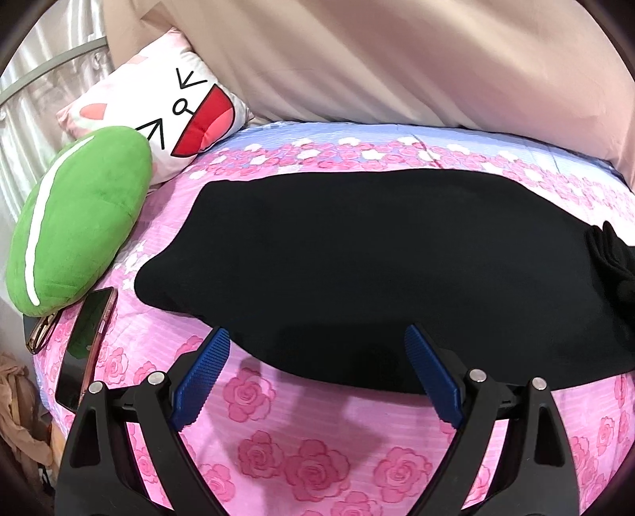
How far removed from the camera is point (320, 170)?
0.336 metres

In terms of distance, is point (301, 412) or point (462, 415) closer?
point (462, 415)

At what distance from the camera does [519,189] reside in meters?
0.201

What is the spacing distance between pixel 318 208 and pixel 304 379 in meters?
0.152

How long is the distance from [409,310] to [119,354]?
0.264 m

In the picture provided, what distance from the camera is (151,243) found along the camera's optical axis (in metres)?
0.285

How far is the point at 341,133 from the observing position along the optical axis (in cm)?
43.2

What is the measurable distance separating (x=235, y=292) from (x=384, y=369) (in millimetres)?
124

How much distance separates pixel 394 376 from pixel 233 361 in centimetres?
11.2

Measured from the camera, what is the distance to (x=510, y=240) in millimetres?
169

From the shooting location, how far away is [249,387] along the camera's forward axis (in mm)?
146

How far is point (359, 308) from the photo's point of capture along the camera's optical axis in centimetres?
16.1

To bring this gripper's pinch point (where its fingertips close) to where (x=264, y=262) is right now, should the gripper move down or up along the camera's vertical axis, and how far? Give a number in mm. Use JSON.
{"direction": "up", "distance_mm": 32}

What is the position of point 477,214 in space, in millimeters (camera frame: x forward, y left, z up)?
(192, -152, 42)

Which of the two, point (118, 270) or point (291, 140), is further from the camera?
point (291, 140)

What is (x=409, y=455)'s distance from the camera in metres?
0.099

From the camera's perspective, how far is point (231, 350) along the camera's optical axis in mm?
167

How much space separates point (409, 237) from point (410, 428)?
144 mm

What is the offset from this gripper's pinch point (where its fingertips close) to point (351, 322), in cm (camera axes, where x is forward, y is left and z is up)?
(2.5, -2.4, -0.7)

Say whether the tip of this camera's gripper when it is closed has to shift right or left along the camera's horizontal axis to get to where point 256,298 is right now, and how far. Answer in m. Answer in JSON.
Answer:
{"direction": "left", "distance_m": 0.044}

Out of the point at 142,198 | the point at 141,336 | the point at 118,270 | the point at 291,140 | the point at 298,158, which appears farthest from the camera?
the point at 291,140

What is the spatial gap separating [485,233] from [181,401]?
0.237 meters

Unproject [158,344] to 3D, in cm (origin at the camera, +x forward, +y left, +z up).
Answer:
(17.5, 14.0, -7.6)

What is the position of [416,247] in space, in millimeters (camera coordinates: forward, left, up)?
(183, -80, 9)

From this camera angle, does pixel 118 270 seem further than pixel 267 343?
Yes

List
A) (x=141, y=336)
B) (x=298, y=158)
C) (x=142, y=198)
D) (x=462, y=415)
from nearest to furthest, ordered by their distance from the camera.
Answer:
(x=462, y=415)
(x=141, y=336)
(x=142, y=198)
(x=298, y=158)

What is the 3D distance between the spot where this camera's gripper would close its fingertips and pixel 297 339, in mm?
33
